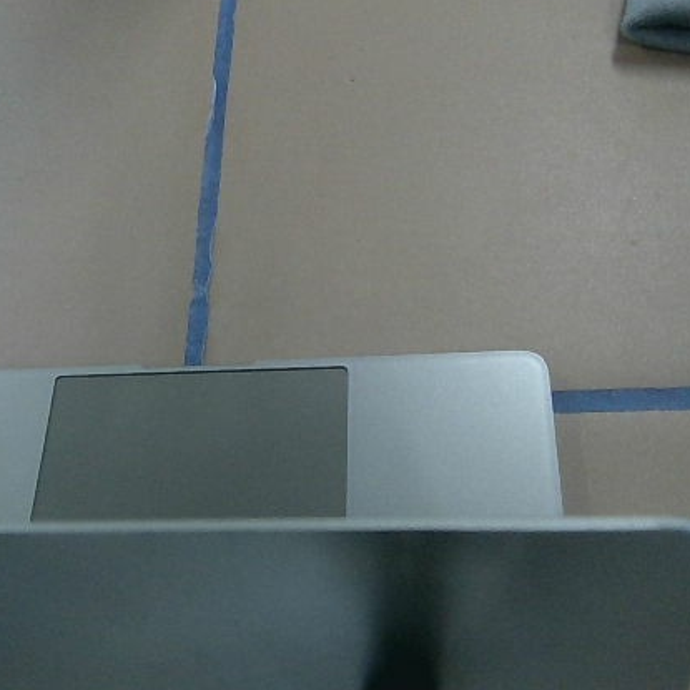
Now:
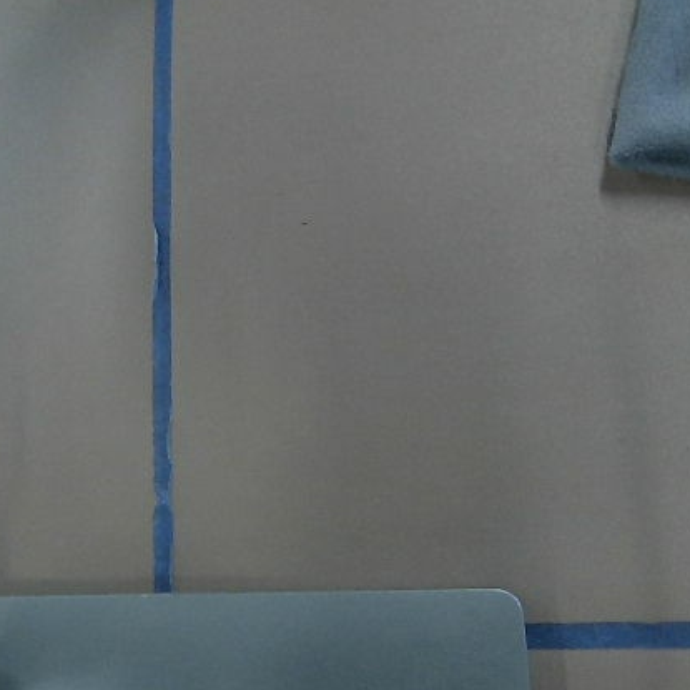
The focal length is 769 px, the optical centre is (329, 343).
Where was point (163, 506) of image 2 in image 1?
[200, 298]
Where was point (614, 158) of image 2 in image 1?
[626, 27]
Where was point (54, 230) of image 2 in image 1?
[117, 81]
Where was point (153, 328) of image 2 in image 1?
[204, 156]
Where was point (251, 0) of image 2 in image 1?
out of view
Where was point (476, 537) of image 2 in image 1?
[500, 321]
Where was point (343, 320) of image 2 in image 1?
[383, 151]
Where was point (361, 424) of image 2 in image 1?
[396, 232]
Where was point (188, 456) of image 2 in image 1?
[228, 257]
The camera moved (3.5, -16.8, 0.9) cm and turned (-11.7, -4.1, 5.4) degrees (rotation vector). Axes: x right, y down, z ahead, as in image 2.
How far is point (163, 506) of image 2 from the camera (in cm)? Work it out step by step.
In image 1: (200, 298)
Lens distortion: small
Without the rotation = (200, 298) rotated by (11.7, 4.1, -5.4) degrees = (242, 148)
Shift in y = 148 - 506 = -358 px
Pixels from centre = 148 - 343 = -195 px
Depth = (focal length · move down - pixels from centre · move ahead) / shift = (769 · (-16.8) - (-195) · 0.9) / (-358) = (-12919.2 - (-175.5)) / (-358) = -12743.7 / (-358) = 35.6 cm
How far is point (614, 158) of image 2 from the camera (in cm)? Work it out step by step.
In image 1: (626, 27)
Lens distortion: small
Without the rotation = (626, 27) rotated by (11.7, 4.1, -5.4) degrees = (688, -226)
Shift in y = -226 - 158 = -384 px
Pixels from centre = -226 - 343 = -569 px
Depth = (focal length · move down - pixels from centre · move ahead) / shift = (769 · (-16.8) - (-569) · 0.9) / (-384) = (-12919.2 - (-512.1)) / (-384) = -12407.1 / (-384) = 32.3 cm
